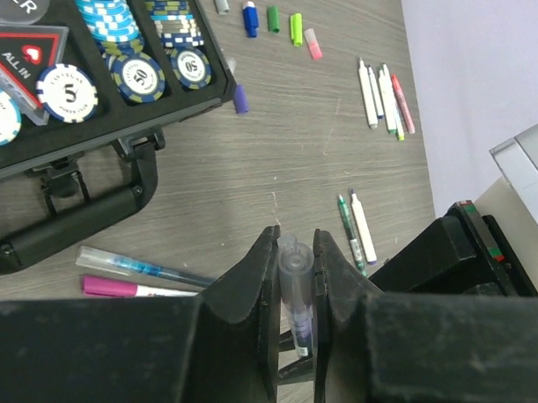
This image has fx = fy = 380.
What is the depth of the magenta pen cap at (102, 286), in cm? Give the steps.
True span: about 3.9 cm
Edges: (83, 284), (135, 290)
Span in pixels = sqrt((135 - 83)^2 + (290 - 284)^2) = 52 px
Distance from the camera = focal length * true span / span in pixels = 380 * 3.9 / 52 = 28.5 cm
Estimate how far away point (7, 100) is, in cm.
23.5
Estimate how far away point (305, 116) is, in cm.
49.2
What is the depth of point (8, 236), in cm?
24.9
